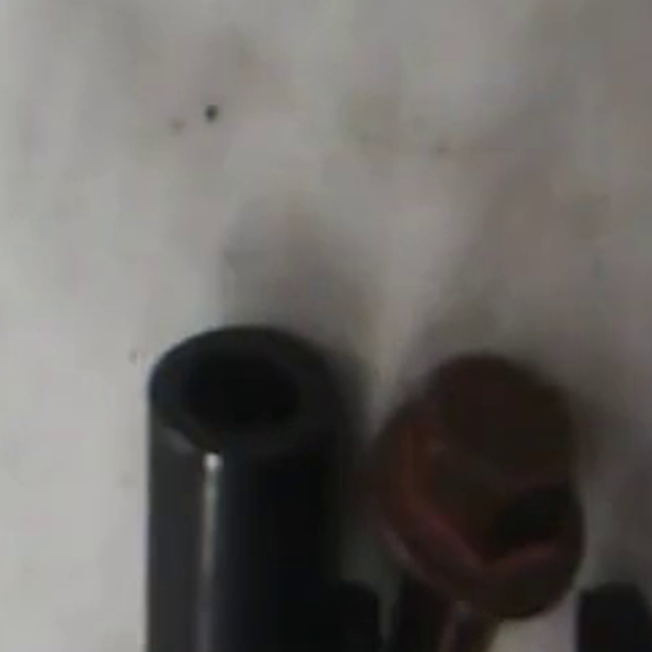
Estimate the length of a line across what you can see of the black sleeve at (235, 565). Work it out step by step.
Physical size ≈ 1.4 cm
Edge pixels: (146, 565), (338, 565)
Size in the image = 338 - 146 = 192 px
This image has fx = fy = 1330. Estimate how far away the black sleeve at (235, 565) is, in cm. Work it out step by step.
Distance = focal length * physical size / size in the image = 1330 * 1.4 / 192 = 9.7 cm
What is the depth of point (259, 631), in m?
0.097
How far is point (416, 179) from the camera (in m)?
0.101
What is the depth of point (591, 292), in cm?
10.2
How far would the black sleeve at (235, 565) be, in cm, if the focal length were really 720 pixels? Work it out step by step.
Distance = focal length * physical size / size in the image = 720 * 1.4 / 192 = 5.2 cm
